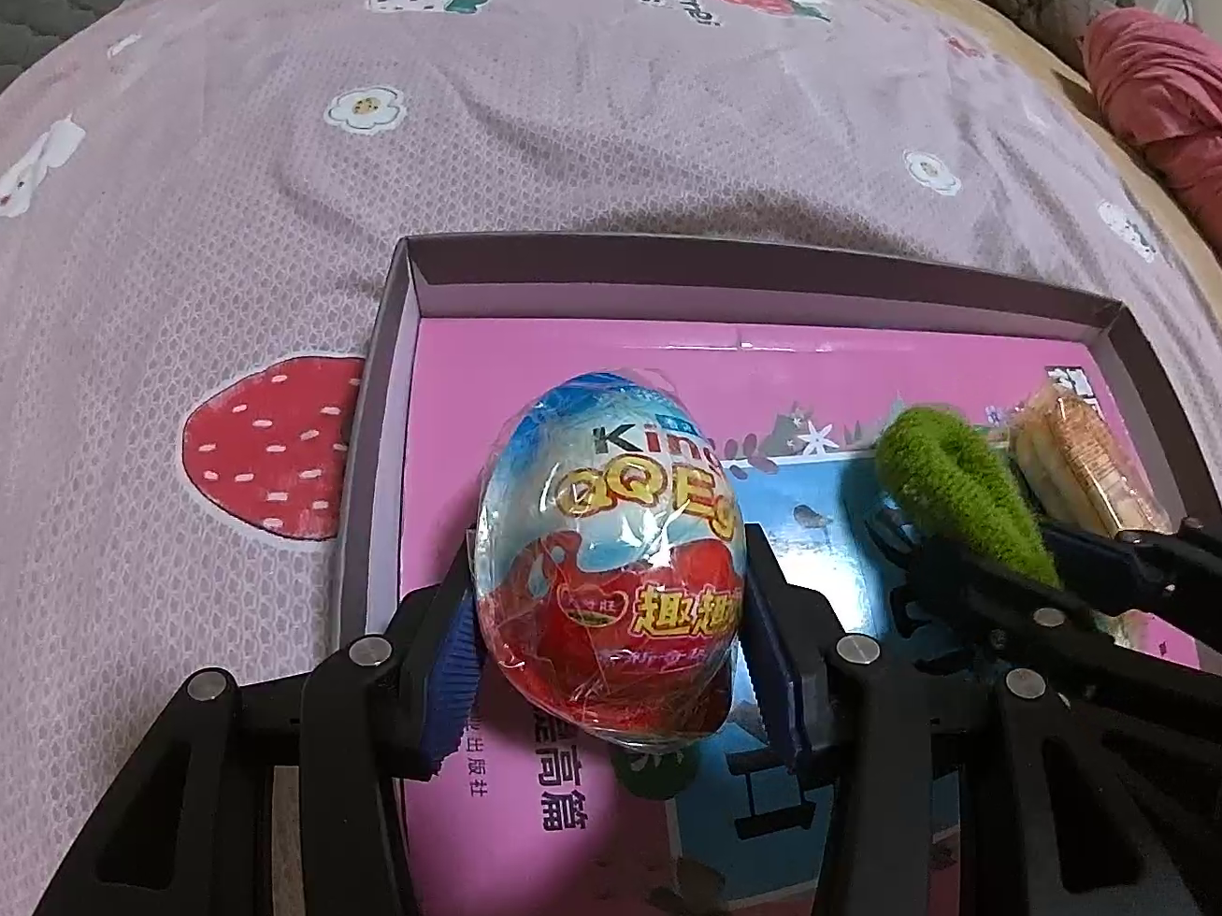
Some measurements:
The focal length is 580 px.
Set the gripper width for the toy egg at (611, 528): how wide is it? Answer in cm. 4.7 cm
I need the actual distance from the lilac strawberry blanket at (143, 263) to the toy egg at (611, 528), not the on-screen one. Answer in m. 0.196 m
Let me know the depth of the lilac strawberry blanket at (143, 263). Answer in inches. 6.0 in
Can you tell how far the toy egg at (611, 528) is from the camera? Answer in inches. 3.5 in
